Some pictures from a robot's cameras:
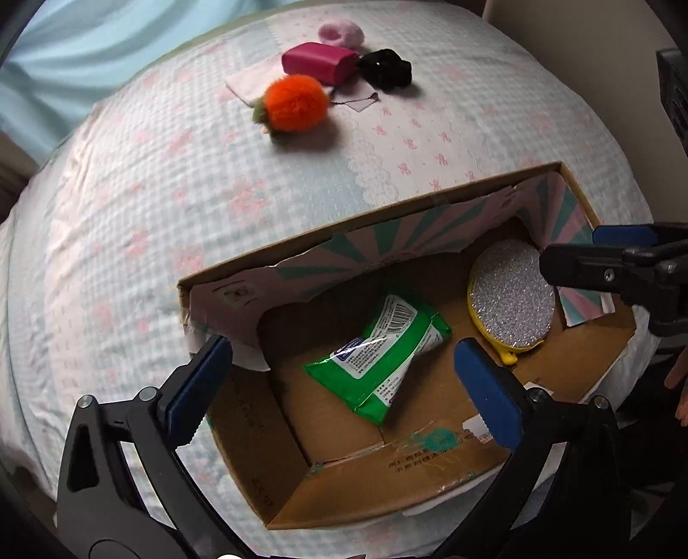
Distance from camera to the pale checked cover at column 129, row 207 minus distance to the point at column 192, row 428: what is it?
20.3 cm more distance.
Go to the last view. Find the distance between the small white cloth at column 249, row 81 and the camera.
Depth: 31.8 cm.
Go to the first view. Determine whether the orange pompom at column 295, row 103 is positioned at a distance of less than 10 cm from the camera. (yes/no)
no
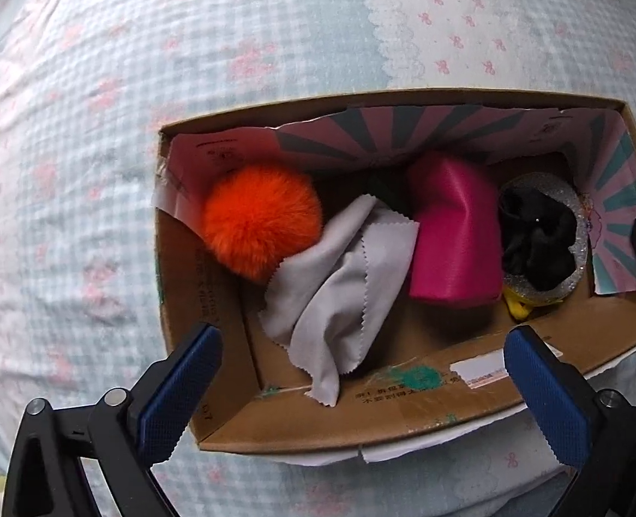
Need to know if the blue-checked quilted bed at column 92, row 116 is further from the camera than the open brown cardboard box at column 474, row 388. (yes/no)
yes
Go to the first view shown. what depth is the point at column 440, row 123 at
The camera is 28.6 cm from the point at column 440, row 123.
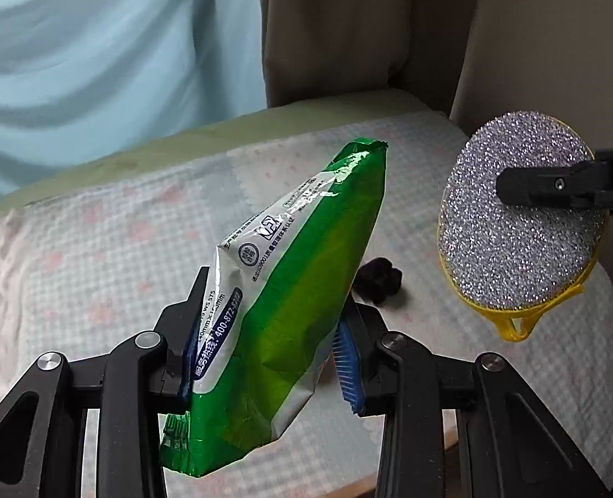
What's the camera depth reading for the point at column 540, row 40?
Looks like 53.8 cm.
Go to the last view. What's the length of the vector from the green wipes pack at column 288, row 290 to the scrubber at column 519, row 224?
It's about 11.9 cm.
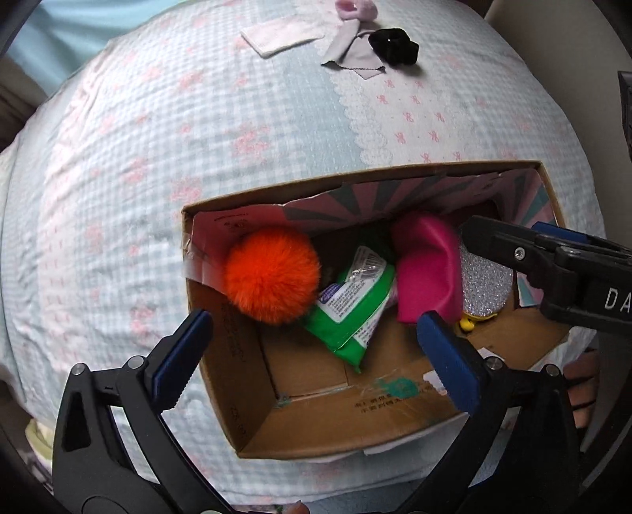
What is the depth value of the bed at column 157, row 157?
About 24.8 cm.
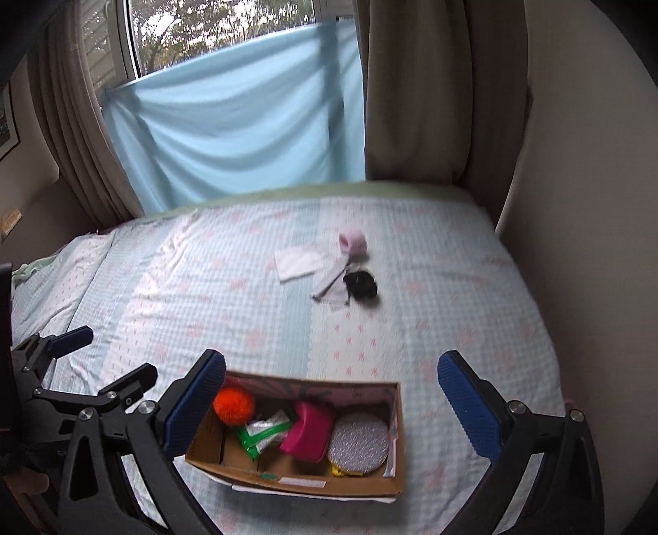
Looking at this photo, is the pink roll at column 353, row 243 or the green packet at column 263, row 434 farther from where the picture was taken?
The pink roll, it's more distant.
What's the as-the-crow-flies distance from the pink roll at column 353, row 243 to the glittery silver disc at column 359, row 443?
About 42.7 cm, straight-line.
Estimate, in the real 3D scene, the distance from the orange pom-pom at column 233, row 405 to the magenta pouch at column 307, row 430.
Approximately 12.4 cm.
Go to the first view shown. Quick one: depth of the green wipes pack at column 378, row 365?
Maybe 17.9 cm.
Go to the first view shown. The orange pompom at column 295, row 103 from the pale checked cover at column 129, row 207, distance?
About 26.4 cm, straight-line.
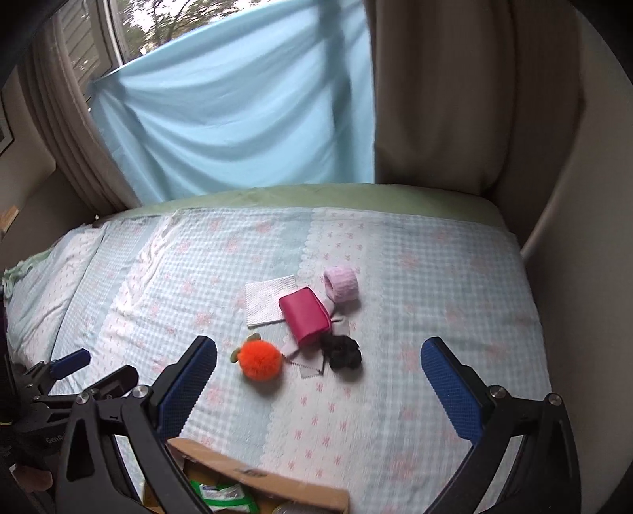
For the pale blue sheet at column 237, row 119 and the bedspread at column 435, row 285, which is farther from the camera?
My answer is the pale blue sheet.
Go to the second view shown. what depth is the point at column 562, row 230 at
18.4 cm or so.
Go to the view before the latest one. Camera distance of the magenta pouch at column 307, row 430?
Depth: 32.9 cm.
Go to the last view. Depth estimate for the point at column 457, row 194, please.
Roughly 59.2 cm.
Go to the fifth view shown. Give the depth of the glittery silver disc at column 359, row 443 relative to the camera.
Roughly 33.9 cm from the viewpoint.
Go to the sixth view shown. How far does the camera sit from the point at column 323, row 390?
Its depth is about 37.1 cm.
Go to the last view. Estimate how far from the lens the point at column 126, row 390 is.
Looks like 11.1 cm.
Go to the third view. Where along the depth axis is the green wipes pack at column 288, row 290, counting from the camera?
Estimated at 9.0 cm.
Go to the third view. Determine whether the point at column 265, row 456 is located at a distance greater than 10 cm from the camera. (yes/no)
yes
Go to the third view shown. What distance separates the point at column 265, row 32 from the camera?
Roughly 63.2 cm from the viewpoint.
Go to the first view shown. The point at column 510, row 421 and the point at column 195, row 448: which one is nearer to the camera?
I'd say the point at column 510, row 421.
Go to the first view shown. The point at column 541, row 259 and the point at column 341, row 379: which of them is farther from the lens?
The point at column 341, row 379, it's more distant.
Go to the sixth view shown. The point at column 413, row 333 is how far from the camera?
I'd estimate 40.0 cm.
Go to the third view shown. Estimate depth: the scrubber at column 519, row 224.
Its depth is about 13.9 cm.
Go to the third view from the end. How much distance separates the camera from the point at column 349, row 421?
It's about 13.4 cm away.
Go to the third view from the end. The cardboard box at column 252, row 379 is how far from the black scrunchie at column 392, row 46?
It's about 42.0 cm.
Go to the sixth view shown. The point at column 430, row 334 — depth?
The camera is 39.1 cm from the point at column 430, row 334.
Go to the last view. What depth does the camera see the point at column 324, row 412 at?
Close to 34.8 cm.
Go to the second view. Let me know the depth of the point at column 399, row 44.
About 25.5 cm from the camera.
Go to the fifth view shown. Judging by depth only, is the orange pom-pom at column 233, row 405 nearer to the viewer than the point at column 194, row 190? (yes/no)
yes
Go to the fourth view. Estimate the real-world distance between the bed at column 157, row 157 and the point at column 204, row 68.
About 16.1 cm apart.
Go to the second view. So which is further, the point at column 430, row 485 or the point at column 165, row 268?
The point at column 430, row 485, it's more distant.
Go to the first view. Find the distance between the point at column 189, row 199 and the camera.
Somewhere near 27.0 cm.
